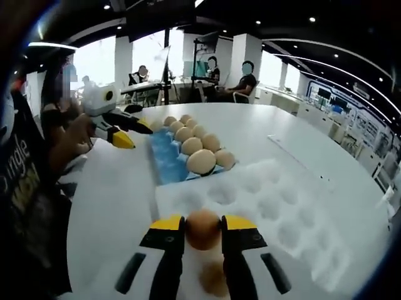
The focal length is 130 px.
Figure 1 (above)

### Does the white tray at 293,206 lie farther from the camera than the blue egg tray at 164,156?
No

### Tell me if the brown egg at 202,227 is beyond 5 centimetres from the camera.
Yes

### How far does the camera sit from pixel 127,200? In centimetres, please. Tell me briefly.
Approximately 19.2 centimetres.

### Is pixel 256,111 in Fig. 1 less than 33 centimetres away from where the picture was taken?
No

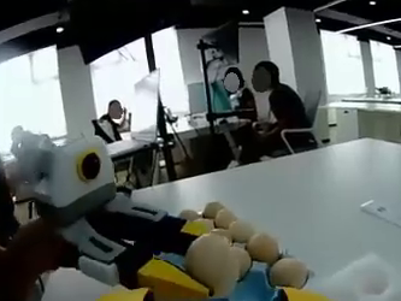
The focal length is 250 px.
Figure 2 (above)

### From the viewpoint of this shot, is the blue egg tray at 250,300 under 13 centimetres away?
No

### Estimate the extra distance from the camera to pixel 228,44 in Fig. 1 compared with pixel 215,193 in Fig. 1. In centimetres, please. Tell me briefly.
By about 348.4 centimetres.

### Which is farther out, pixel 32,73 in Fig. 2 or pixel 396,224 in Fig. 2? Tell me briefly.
Pixel 32,73 in Fig. 2, by depth.

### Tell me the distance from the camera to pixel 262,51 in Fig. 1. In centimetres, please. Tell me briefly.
397.9 centimetres or so.

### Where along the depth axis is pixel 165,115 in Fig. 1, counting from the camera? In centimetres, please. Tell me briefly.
Close to 54.0 centimetres.

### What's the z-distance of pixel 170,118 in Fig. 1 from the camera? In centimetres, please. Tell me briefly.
About 35.3 centimetres from the camera.

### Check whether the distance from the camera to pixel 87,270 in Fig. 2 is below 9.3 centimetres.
No

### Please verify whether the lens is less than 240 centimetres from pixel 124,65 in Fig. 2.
No

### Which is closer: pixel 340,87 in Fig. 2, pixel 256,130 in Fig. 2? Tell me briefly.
Pixel 256,130 in Fig. 2.

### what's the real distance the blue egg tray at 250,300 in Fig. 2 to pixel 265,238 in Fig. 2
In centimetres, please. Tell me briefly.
~8.8 centimetres

